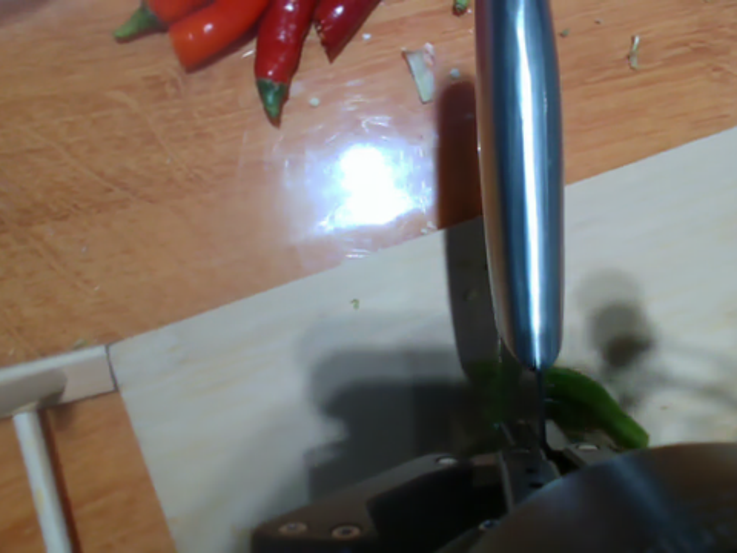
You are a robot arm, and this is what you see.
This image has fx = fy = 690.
- In this photo, does point (432, 426) lie less than 600 mm from the point the shot was taken from? (yes/no)
- yes
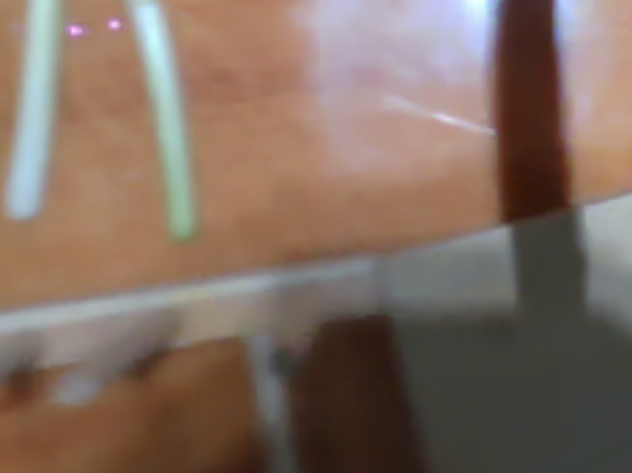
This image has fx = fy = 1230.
- In this photo, does point (198, 9) lie less than 800 mm from the point the shot was taken from? (yes/no)
- yes
